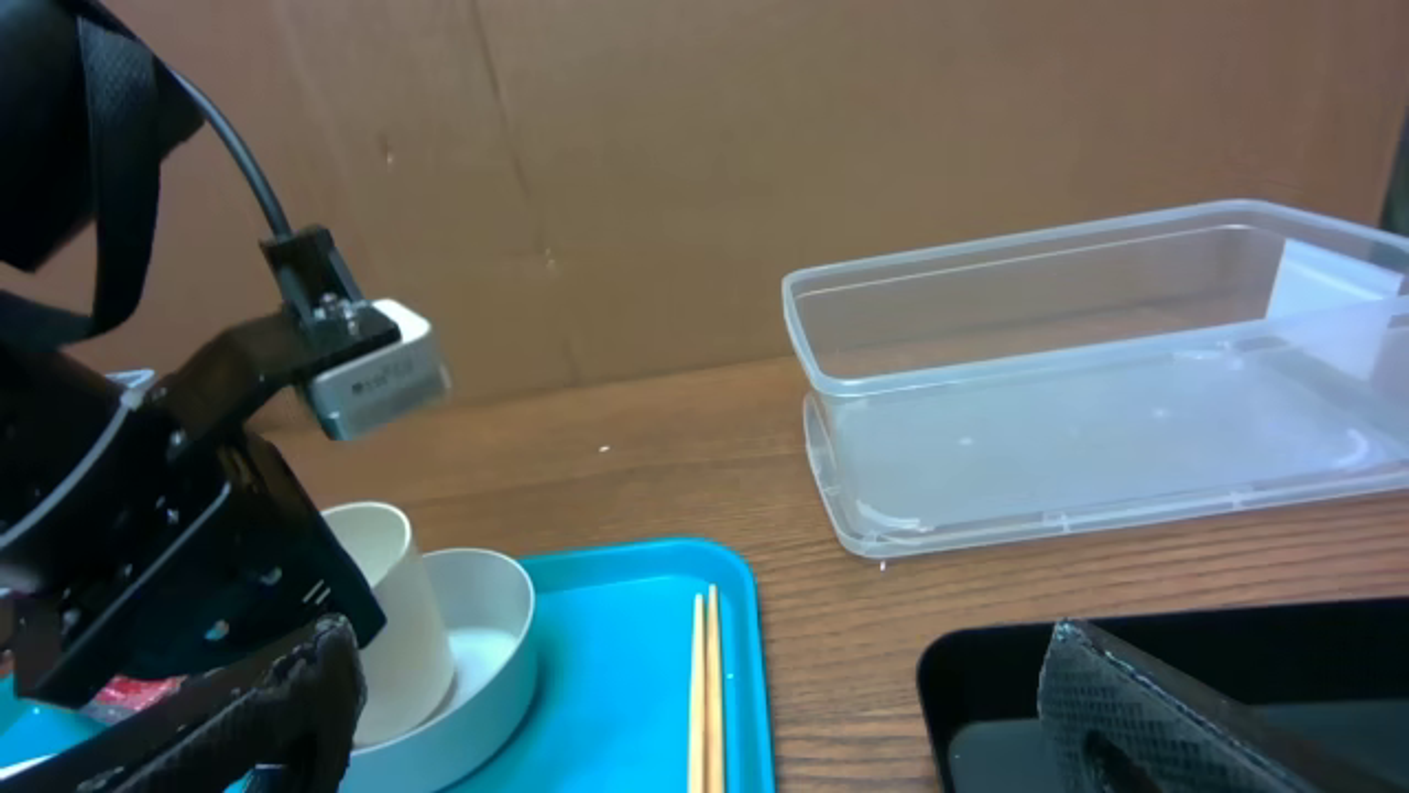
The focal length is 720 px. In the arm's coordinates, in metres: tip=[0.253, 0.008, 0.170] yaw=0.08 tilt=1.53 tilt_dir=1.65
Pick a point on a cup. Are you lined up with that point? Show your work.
Cup: at (408, 661)
Going straight down, the gripper lands: below the picture
Offset right in the picture ~ -0.142 m
Offset up in the picture ~ 0.138 m
Picture right, in the arm's axes = (cos(yaw), sin(yaw)) = (cos(0.08), sin(0.08)) = (0.997, 0.080)
Picture up, in the arm's axes = (-sin(yaw), cos(yaw)) = (-0.080, 0.997)
Move = offset right * picture right + offset up * picture up = -0.142 * (0.997, 0.080) + 0.138 * (-0.080, 0.997) = (-0.153, 0.126) m
Target = tip + move = (0.253, 0.008) + (-0.153, 0.126) = (0.100, 0.134) m
Length of the move = sqrt((-0.153)**2 + 0.126**2) = 0.198 m
Lined up (within 0.02 m)? 0.198 >= 0.02, so no
